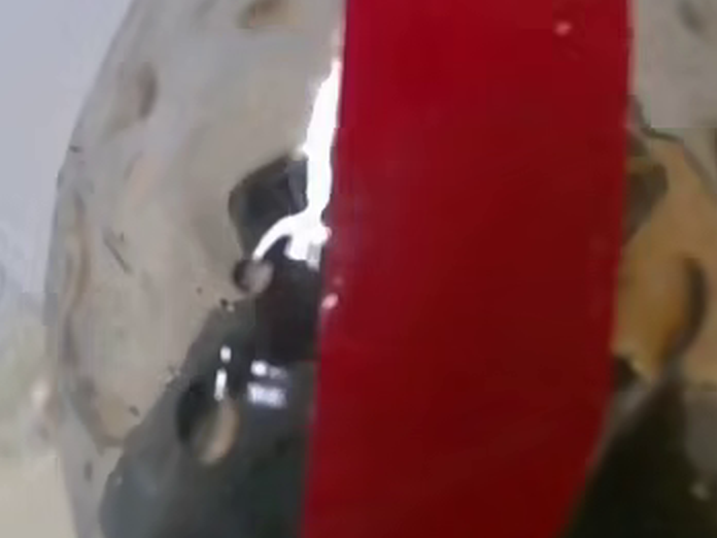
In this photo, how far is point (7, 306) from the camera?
487mm

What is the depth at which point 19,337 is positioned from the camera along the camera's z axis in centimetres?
48.3

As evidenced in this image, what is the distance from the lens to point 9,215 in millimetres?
529

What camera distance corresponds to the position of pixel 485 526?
4.29 inches

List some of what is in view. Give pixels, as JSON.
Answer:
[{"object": "red label", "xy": [487, 250]}]
